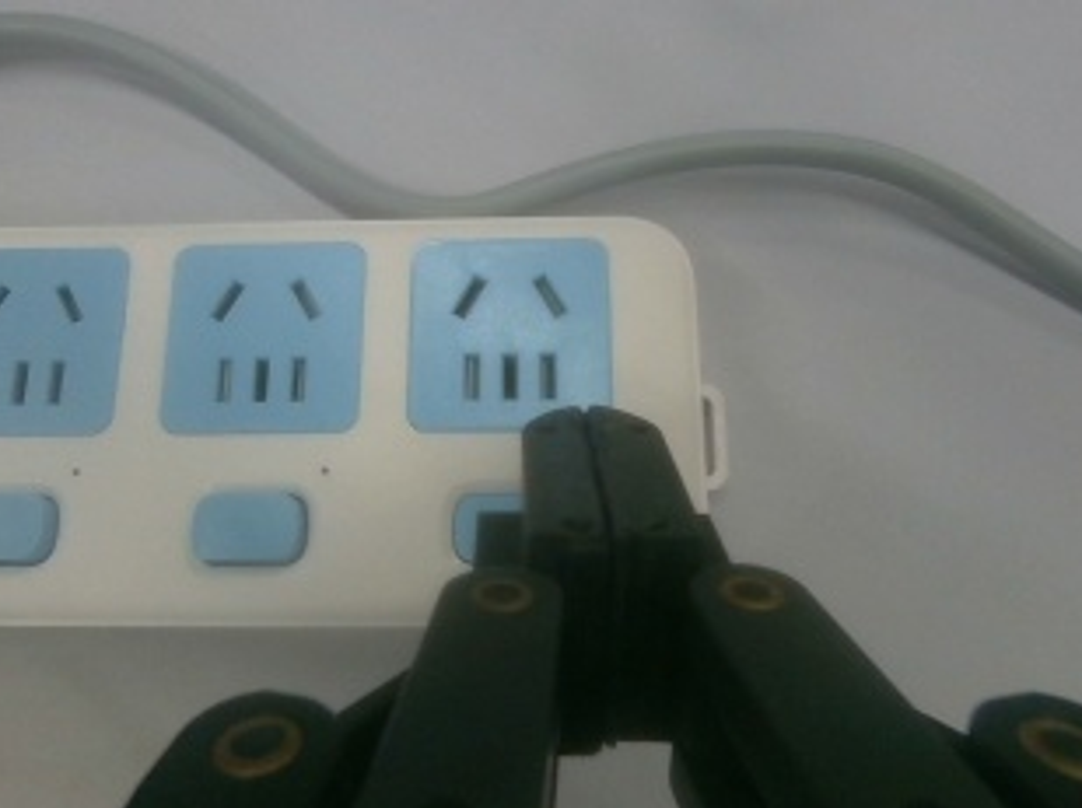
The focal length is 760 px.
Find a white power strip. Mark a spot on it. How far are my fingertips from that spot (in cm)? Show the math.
Where the fingertips would meet: at (577, 463), depth ≈ 11.2 cm
White power strip: at (134, 424), depth ≈ 12.9 cm
Forward = object depth − fingertip depth = 12.9 − 11.2 = 1.7 cm
Right of the fingertips ≈ -7.4 cm
Down from the fingertips ≈ -0.6 cm
Straight-line distance = √(forward² + right² + down²) = √(1.7² + (-7.4)² + (-0.6)²) = 7.6 cm
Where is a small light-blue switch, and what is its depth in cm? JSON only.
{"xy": [1, 522], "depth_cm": 12.4}
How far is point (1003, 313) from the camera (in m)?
0.162
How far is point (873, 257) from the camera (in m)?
0.165
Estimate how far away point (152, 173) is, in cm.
17.2
